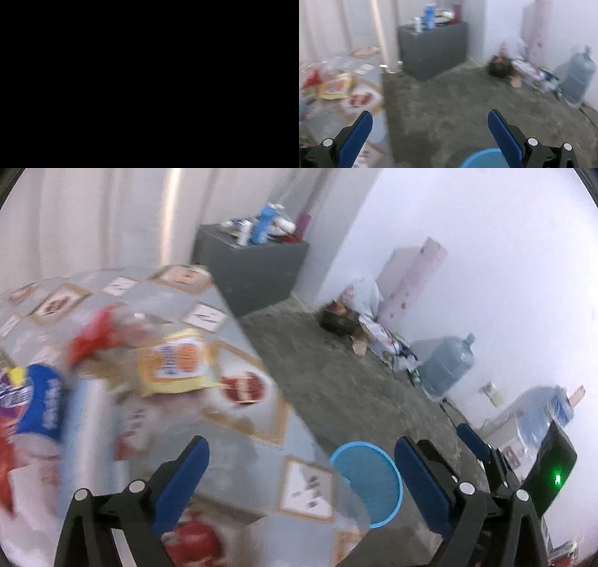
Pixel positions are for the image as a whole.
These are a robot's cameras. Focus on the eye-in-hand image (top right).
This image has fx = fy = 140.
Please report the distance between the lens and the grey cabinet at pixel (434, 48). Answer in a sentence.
The grey cabinet at pixel (434, 48) is at a depth of 41.8 inches.
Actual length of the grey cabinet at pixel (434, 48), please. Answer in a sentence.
Taking its longest dimension, the grey cabinet at pixel (434, 48) measures about 24.0 inches.
